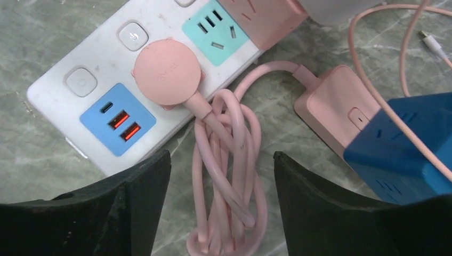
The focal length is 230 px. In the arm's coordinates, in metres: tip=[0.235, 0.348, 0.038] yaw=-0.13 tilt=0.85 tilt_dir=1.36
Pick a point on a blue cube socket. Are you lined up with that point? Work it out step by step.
Blue cube socket: at (116, 119)
Where the gripper would land if lowered straight down: (221, 155)
Offset right in the picture ~ -0.065 m
Offset up in the picture ~ 0.023 m
Picture right, in the arm's axes = (cos(yaw), sin(yaw)) = (cos(-0.13), sin(-0.13)) = (0.992, -0.130)
Picture up, in the arm's axes = (-sin(yaw), cos(yaw)) = (0.130, 0.992)
Move = offset right * picture right + offset up * picture up = -0.065 * (0.992, -0.130) + 0.023 * (0.130, 0.992) = (-0.061, 0.031) m
Goal = tip + move = (0.235, 0.348) + (-0.061, 0.031) = (0.174, 0.379) m
Distance to move = sqrt((-0.061)**2 + 0.031**2) = 0.068 m
Lined up (within 0.02 m)? 0.068 >= 0.02, so no
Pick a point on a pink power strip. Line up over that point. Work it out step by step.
Pink power strip: at (268, 18)
Where the gripper would land if lowered straight down: (221, 155)
Offset right in the picture ~ 0.023 m
Offset up in the picture ~ 0.074 m
Picture right, in the arm's axes = (cos(yaw), sin(yaw)) = (cos(-0.13), sin(-0.13)) = (0.992, -0.130)
Picture up, in the arm's axes = (-sin(yaw), cos(yaw)) = (0.130, 0.992)
Move = offset right * picture right + offset up * picture up = 0.023 * (0.992, -0.130) + 0.074 * (0.130, 0.992) = (0.032, 0.070) m
Goal = tip + move = (0.235, 0.348) + (0.032, 0.070) = (0.267, 0.418) m
Distance to move = sqrt(0.032**2 + 0.070**2) = 0.077 m
Already lined up (within 0.02 m)? 0.077 >= 0.02, so no
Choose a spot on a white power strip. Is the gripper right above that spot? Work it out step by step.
White power strip: at (93, 70)
Where the gripper would land if lowered straight down: (221, 155)
Offset right in the picture ~ -0.077 m
Offset up in the picture ~ 0.052 m
Picture right, in the arm's axes = (cos(yaw), sin(yaw)) = (cos(-0.13), sin(-0.13)) = (0.992, -0.130)
Picture up, in the arm's axes = (-sin(yaw), cos(yaw)) = (0.130, 0.992)
Move = offset right * picture right + offset up * picture up = -0.077 * (0.992, -0.130) + 0.052 * (0.130, 0.992) = (-0.070, 0.062) m
Goal = tip + move = (0.235, 0.348) + (-0.070, 0.062) = (0.165, 0.410) m
Distance to move = sqrt((-0.070)**2 + 0.062**2) = 0.094 m
Lined up (within 0.02 m)? 0.094 >= 0.02, so no
